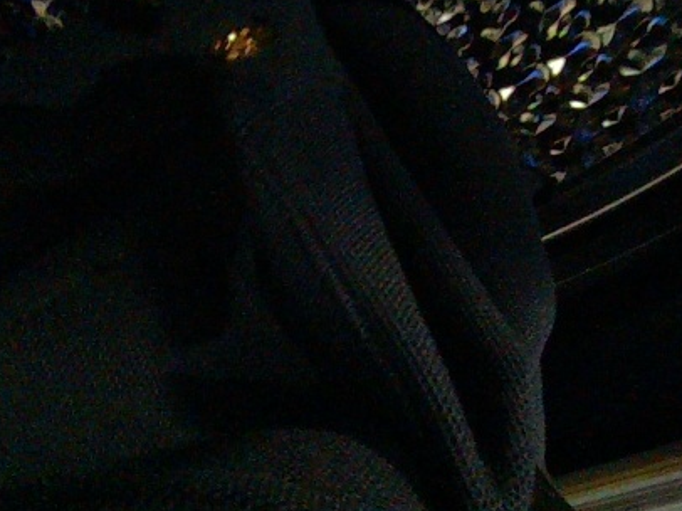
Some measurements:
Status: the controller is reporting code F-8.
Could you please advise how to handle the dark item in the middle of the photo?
Pinch a raised fold gently and lift slowly so the cloth doesn't snag or stretch.
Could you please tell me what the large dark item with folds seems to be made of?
Ribbed or knitted fabric
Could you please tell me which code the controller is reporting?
F-8
When you look at this photo, can you tell me which of the two, the ribbed navy fabric located at (331, 379) or pixel (620, 259), is positioned farther away from the camera that took it?
Pixel (620, 259).
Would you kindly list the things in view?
Dark folded fabric, shiny textured surface, tan strip
Ranking pixel (165, 495) and pixel (222, 330) by distance from the camera, which comes out farther?
Pixel (222, 330).
Which sits in front relative to the camera, pixel (484, 432) or the spot located at (582, 9)?
Pixel (484, 432).
Camera-wise, pixel (398, 409) or pixel (121, 330), which is closer?
Pixel (398, 409).
